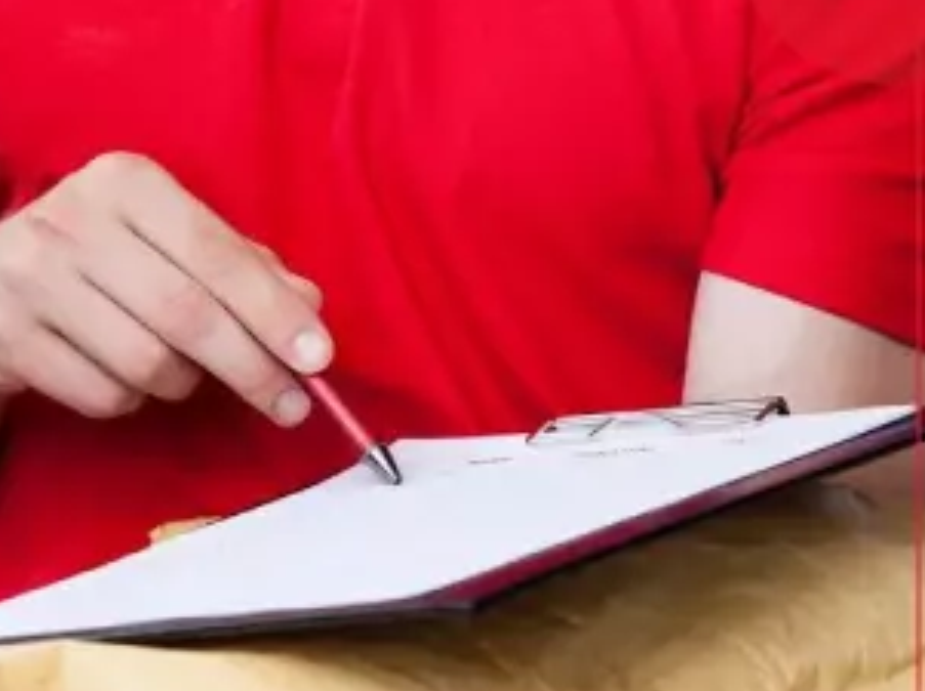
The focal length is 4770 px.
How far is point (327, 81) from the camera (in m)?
1.559
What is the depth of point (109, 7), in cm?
156.7
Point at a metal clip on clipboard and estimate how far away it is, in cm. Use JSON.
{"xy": [656, 422], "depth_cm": 145.5}
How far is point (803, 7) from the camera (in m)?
1.505
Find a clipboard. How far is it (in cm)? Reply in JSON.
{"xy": [530, 563], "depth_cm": 126.0}
